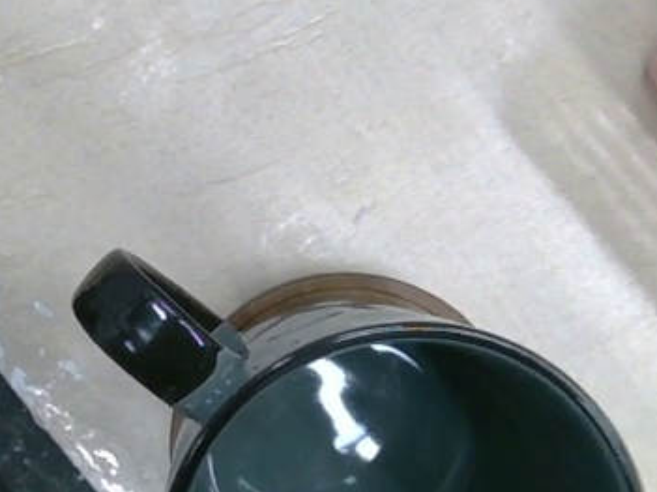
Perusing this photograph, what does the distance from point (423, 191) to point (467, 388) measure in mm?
68

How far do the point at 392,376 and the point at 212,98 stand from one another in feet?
0.328

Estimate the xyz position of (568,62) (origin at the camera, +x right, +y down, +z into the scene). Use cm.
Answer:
(7.2, -5.6, 26.7)

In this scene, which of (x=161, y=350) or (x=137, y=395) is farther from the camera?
(x=137, y=395)

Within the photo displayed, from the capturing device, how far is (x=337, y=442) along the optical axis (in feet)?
0.757

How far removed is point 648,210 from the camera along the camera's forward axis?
272mm

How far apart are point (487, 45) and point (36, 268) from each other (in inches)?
6.10

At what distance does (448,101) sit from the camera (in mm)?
262

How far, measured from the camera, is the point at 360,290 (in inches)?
9.25

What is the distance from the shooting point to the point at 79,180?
0.808 feet

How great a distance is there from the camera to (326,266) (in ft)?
0.847

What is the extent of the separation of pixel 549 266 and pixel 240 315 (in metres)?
0.100

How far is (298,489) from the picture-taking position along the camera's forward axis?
0.742ft

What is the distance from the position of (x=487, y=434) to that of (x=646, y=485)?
0.296ft

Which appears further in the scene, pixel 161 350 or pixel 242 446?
pixel 242 446

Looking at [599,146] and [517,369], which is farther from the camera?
[599,146]

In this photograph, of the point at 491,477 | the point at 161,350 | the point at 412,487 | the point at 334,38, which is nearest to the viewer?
the point at 161,350

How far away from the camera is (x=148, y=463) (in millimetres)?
252

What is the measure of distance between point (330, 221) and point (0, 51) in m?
0.113

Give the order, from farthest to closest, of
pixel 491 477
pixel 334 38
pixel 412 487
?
pixel 334 38 → pixel 412 487 → pixel 491 477

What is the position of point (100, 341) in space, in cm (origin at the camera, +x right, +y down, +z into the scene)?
(-4.3, 1.8, 14.9)

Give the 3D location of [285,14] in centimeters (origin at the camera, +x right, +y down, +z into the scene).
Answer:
(-1.4, -7.0, 25.4)

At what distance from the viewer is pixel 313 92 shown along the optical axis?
0.256 m
